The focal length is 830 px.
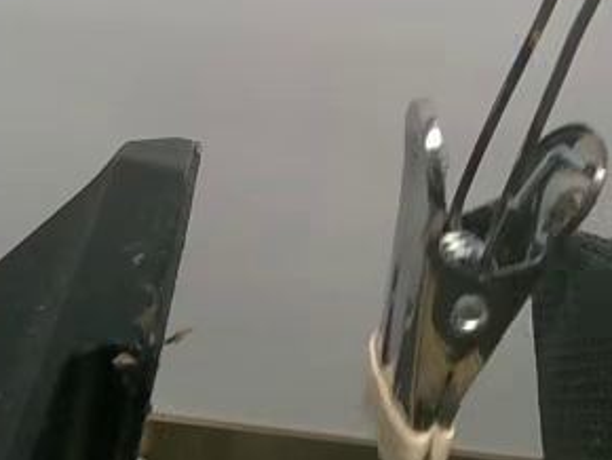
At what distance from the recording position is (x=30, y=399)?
7.0 cm

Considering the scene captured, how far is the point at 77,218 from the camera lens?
8.0cm

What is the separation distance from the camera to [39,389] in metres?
0.069

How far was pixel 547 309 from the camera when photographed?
103mm

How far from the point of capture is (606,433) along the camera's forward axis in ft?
0.273

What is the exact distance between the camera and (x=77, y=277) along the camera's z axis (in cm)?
7.2

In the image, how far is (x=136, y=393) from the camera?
0.069m

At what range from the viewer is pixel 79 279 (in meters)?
0.072

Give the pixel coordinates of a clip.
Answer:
[446,294]
